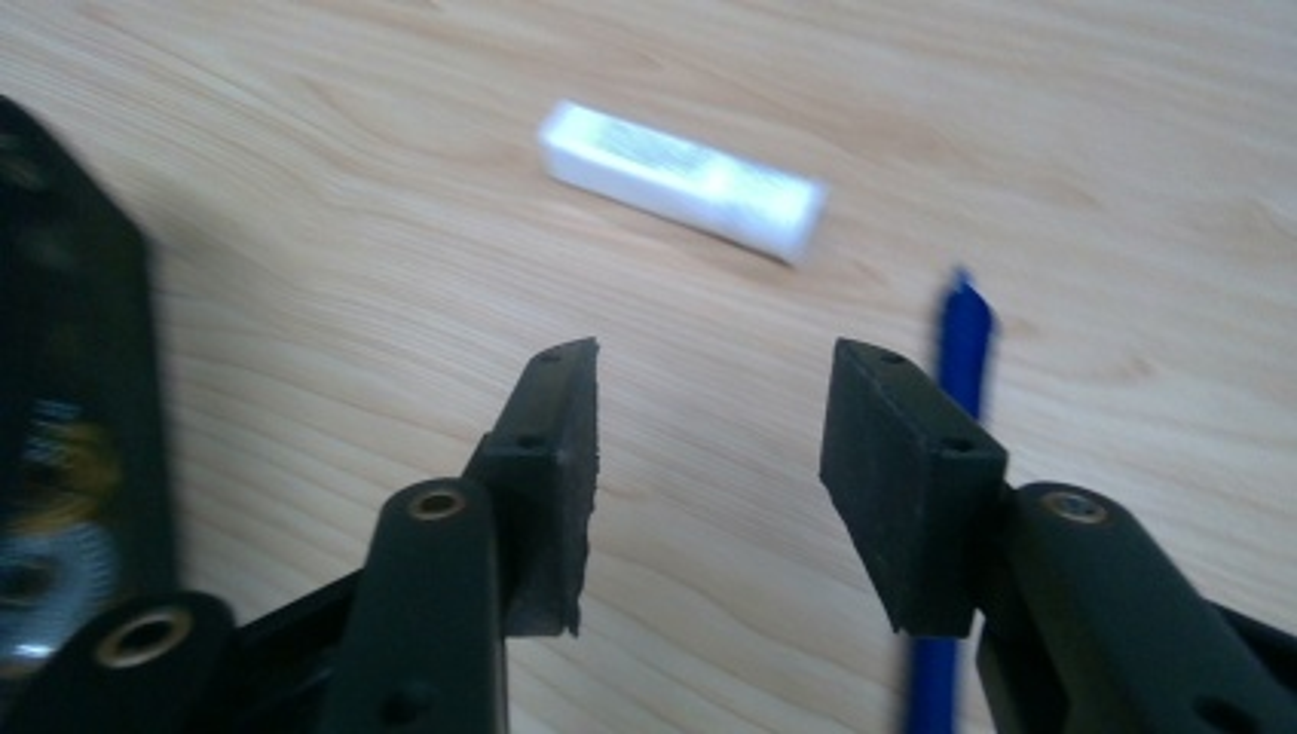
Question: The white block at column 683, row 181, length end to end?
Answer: 9.2 cm

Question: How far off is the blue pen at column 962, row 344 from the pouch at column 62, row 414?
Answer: 23.8 cm

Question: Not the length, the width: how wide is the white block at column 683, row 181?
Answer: 2.5 cm

